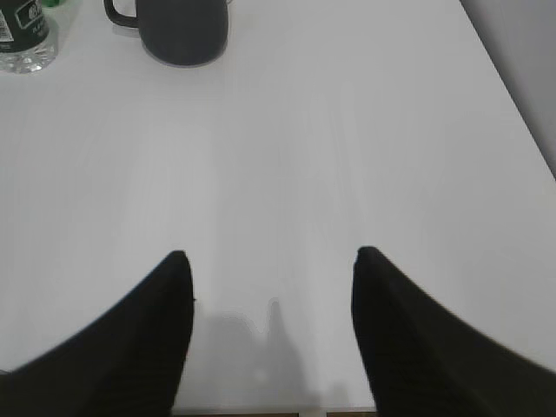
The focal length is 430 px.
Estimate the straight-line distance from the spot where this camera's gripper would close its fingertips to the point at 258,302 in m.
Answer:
0.171

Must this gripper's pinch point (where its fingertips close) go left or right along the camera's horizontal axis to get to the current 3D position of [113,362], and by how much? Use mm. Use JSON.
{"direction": "left", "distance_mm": 26}

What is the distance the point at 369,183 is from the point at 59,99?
27.6 cm

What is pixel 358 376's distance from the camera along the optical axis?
0.867ft

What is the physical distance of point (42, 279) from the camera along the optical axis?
281 mm

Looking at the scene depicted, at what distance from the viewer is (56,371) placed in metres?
0.067

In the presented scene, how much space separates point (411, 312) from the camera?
3.32 inches

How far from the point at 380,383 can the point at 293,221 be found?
0.226m

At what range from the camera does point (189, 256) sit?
300mm

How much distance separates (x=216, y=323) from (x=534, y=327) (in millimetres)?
216

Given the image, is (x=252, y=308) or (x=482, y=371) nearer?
(x=482, y=371)

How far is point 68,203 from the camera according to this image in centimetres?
31.5

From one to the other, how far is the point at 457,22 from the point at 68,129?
1.420 ft

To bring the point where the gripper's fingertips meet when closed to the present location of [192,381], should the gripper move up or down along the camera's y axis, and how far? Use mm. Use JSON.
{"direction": "down", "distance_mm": 87}

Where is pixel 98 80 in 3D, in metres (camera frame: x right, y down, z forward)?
(-0.165, -0.102, 0.391)

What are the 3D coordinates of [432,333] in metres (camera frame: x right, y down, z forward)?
(0.027, 0.025, 0.077)

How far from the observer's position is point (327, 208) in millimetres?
334

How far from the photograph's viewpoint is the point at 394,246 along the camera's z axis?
320mm

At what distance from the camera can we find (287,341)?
0.272m

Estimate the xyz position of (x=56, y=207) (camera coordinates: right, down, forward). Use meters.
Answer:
(-0.163, 0.011, 0.312)

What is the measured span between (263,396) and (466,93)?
13.49 inches

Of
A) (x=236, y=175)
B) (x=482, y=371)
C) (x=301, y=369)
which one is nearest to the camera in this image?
(x=482, y=371)

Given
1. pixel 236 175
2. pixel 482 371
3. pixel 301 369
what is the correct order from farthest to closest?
pixel 236 175
pixel 301 369
pixel 482 371

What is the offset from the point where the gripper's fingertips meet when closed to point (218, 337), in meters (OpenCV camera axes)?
(-0.038, 0.066, 0.149)

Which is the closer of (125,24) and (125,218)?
(125,218)

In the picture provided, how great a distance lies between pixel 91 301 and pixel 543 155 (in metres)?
0.407
